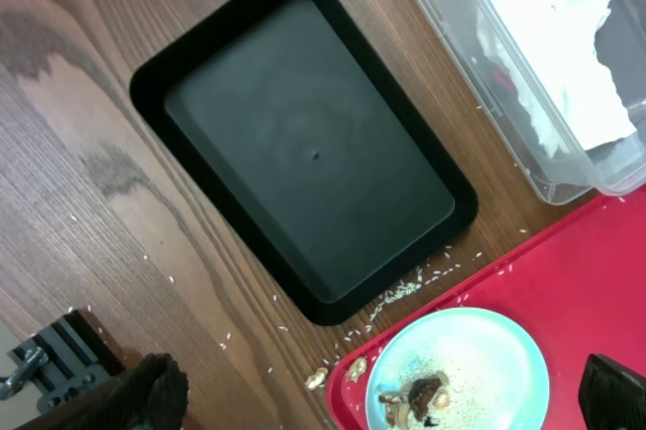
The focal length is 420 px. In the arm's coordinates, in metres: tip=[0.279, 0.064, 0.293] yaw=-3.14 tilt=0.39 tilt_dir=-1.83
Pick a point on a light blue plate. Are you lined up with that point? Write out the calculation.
Light blue plate: pixel (479, 328)
Spot straight below the gripper: (347, 239)
Error right in the picture: about 0.134 m
Error up in the picture: about -0.091 m
Picture right, in the arm's axes = (cos(yaw), sin(yaw)) = (cos(-3.14), sin(-3.14)) = (-1.000, -0.002)
Picture up, in the arm's axes = (-sin(yaw), cos(yaw)) = (0.002, -1.000)
Move = error right * picture right + error up * picture up = 0.134 * (-1.000, -0.002) + (-0.091) * (0.002, -1.000) = (-0.134, 0.091) m
Goal = tip + move = (0.279, 0.064) + (-0.134, 0.091) = (0.145, 0.155) m
Length of the move = sqrt((-0.134)^2 + 0.091^2) = 0.162 m
Lined up (within 0.02 m)? 0.162 >= 0.02, so no
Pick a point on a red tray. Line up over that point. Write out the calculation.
Red tray: pixel (609, 288)
Spot straight below the gripper: (347, 239)
Error right in the picture: about 0.275 m
Error up in the picture: about -0.052 m
Picture right, in the arm's axes = (cos(yaw), sin(yaw)) = (cos(-3.14), sin(-3.14)) = (-1.000, -0.002)
Picture up, in the arm's axes = (-sin(yaw), cos(yaw)) = (0.002, -1.000)
Move = error right * picture right + error up * picture up = 0.275 * (-1.000, -0.002) + (-0.052) * (0.002, -1.000) = (-0.275, 0.051) m
Goal = tip + move = (0.279, 0.064) + (-0.275, 0.051) = (0.004, 0.115) m
Length of the move = sqrt((-0.275)^2 + 0.051^2) = 0.280 m
Already lined up (within 0.02 m)? 0.280 >= 0.02, so no
